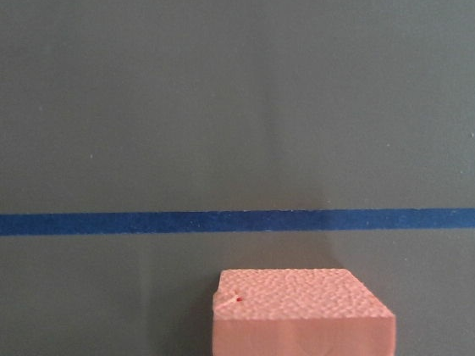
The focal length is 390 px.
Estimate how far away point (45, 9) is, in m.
0.18
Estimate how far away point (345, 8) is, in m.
0.19
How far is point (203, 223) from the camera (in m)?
0.18
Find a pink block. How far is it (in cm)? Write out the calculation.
Pixel: (272, 313)
Edges: (214, 312), (390, 312)
Apparent size = 390 - 214 = 176 px
Physical size ≈ 5.9 cm
Depth = focal length · physical size / apparent size = 390 · 5.9 / 176 = 13.1 cm
